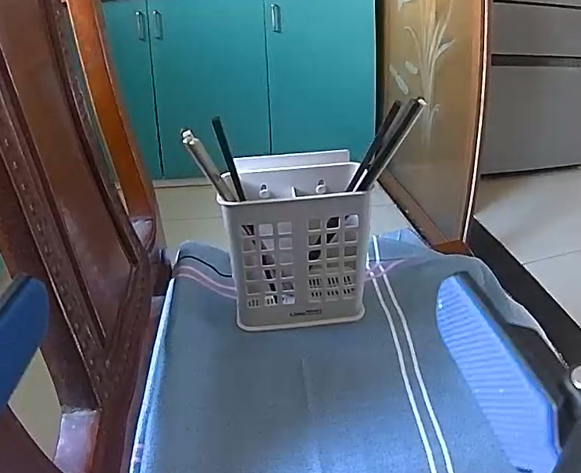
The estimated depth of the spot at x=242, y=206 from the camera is 0.4 m.
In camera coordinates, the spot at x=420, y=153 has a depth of 1.5 m.
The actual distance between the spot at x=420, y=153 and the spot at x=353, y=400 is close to 1.2 m.
